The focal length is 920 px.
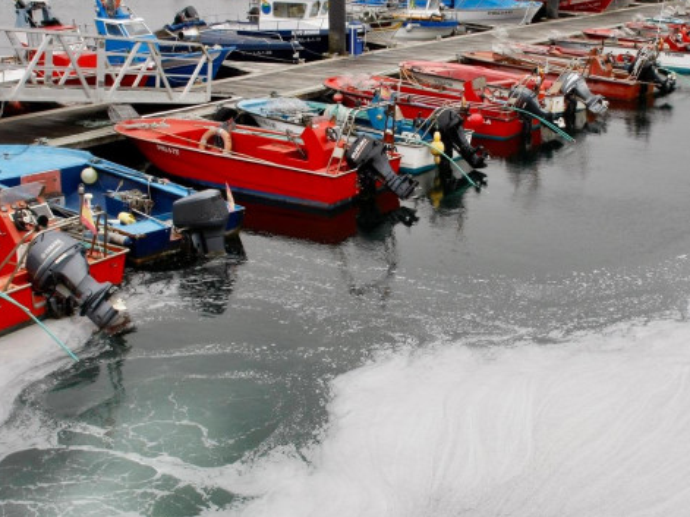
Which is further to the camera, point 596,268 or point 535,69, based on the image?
point 535,69

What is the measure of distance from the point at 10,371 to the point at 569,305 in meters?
5.45

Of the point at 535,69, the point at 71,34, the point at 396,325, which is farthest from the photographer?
the point at 535,69

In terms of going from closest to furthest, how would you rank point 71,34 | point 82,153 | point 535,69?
point 82,153 → point 71,34 → point 535,69

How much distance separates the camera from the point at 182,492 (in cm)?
650

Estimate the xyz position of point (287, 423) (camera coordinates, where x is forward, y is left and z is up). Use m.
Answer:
(7.41, 0.45, -1.33)

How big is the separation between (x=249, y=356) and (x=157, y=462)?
1.88 metres

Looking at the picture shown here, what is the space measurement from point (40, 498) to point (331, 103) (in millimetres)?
11496

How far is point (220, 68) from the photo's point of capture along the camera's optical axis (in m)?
19.3

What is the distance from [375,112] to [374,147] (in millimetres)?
1856

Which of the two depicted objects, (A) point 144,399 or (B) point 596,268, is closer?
(A) point 144,399

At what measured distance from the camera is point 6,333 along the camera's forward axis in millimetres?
8890

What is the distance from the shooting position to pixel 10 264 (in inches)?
358

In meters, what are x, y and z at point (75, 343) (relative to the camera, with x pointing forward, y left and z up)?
(8.83, 2.51, -0.80)

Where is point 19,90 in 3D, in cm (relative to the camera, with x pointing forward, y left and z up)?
(1338, 455, 237)

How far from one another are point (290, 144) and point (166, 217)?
2295 mm

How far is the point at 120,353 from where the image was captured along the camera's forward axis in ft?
28.6

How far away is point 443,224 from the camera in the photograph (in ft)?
40.7

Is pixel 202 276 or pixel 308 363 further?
pixel 202 276

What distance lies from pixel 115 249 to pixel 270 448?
3.31m

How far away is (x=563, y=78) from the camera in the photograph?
17.8 metres

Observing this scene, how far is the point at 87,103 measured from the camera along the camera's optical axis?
14566 mm

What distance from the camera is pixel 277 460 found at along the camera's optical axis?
6874mm
